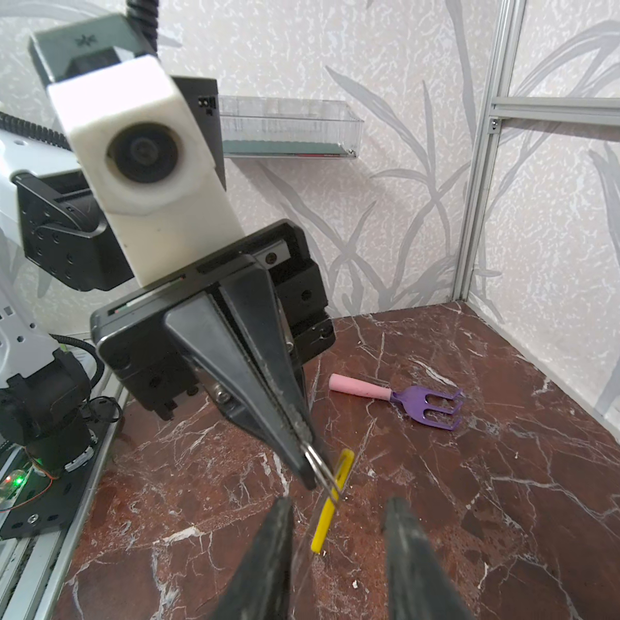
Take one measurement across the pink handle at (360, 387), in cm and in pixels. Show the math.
Real size: about 10.1 cm
Edges: (329, 381), (390, 394)
Apparent size = sqrt((390 - 329)^2 + (394 - 381)^2) = 62 px
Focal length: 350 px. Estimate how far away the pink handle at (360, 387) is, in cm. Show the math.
Depth = focal length * real size / apparent size = 350 * 10.1 / 62 = 57.0 cm
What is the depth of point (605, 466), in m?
0.463
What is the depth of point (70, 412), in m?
0.424
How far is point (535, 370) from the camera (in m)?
0.628
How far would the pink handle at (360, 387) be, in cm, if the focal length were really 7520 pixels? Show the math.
Depth = focal length * real size / apparent size = 7520 * 10.1 / 62 = 1225.0 cm
